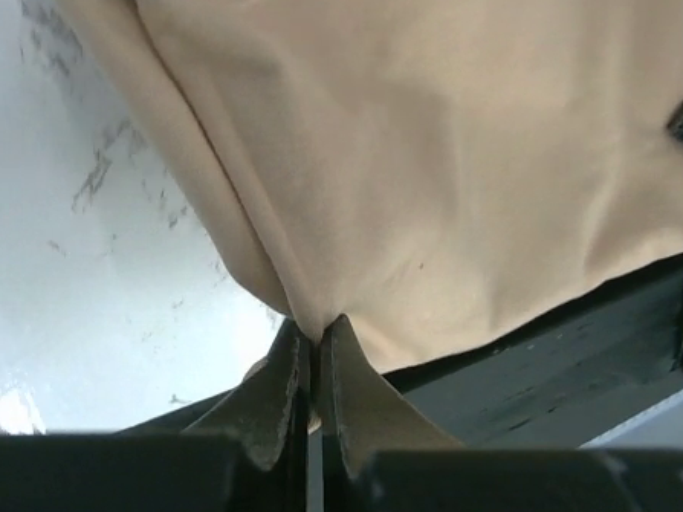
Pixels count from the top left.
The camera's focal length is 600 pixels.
Compute the norm of the vector from the point at [579, 372] to the point at [569, 84]. Use inches.
Answer: 8.1
How far from the camera would you say the point at [49, 375] is, in inches?
Answer: 7.7
Please compare the point at [136, 42] and the point at [579, 372] and say which is nearer to the camera.
Answer: point at [136, 42]
Along the viewing direction, how far away is the point at [153, 204], in inches?
Answer: 7.3
